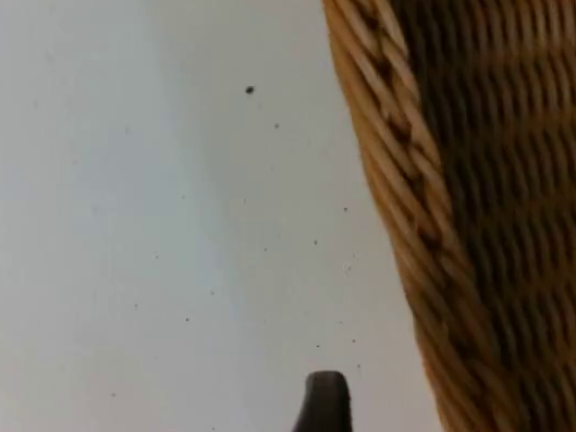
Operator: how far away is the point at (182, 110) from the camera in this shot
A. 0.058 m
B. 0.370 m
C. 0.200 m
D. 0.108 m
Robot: C
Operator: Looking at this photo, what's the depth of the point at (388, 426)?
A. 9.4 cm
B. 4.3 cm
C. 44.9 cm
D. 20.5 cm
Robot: D
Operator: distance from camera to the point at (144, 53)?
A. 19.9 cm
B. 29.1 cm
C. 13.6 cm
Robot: A
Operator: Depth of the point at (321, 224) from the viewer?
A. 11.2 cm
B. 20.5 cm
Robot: B
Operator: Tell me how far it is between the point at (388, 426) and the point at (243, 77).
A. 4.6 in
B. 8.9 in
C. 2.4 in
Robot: A
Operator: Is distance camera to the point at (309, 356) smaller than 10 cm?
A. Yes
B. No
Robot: B
